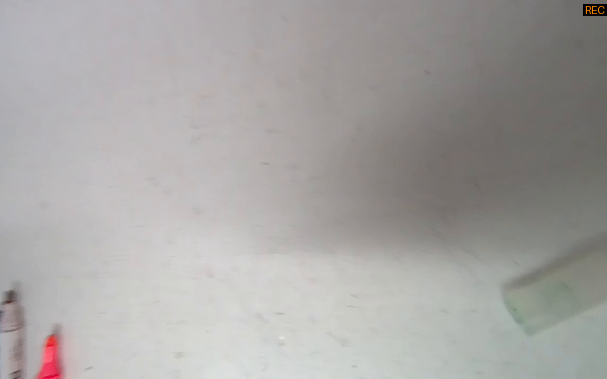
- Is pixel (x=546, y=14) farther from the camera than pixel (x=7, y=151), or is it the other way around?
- Pixel (x=7, y=151)
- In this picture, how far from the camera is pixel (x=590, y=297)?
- 15.9 cm
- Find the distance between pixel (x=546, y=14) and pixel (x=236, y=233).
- 15.2 cm
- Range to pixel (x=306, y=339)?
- 17.8 cm
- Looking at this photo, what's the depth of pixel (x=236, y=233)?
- 18.9 cm
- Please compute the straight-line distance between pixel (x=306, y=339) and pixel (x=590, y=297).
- 11.1 cm
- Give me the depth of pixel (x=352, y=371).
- 17.3 cm
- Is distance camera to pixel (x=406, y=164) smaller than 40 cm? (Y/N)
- Y
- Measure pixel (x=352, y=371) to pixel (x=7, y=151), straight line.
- 26.4 cm
